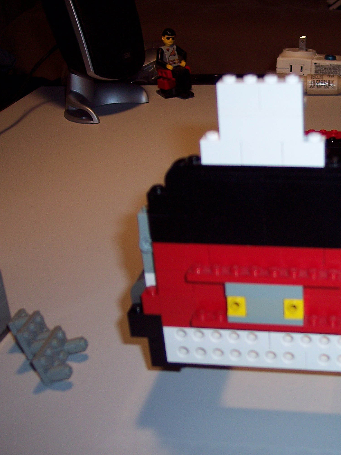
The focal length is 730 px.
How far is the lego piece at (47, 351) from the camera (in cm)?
37.4
